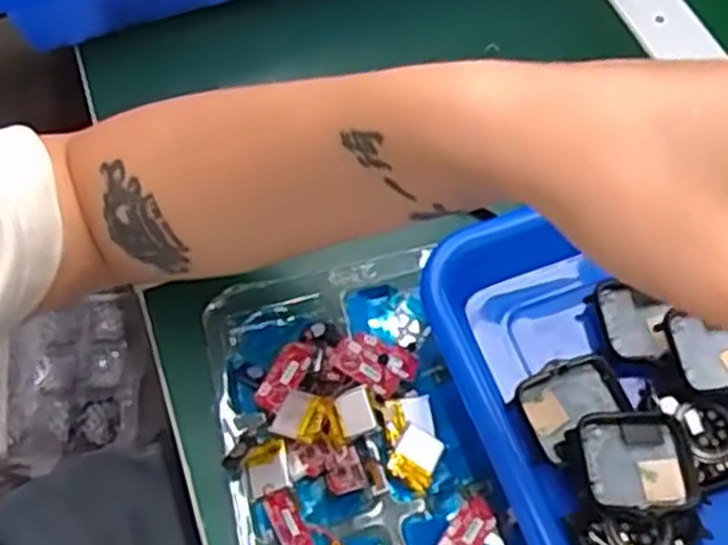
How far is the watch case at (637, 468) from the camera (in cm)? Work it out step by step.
Endpoints: (577, 462), (693, 462)
Real span ~ 4.3 cm
Span in the image = 693 - 577 = 116 px
Focal length ~ 830 px
Depth = focal length * real span / span in the image = 830 * 4.3 / 116 = 30.8 cm
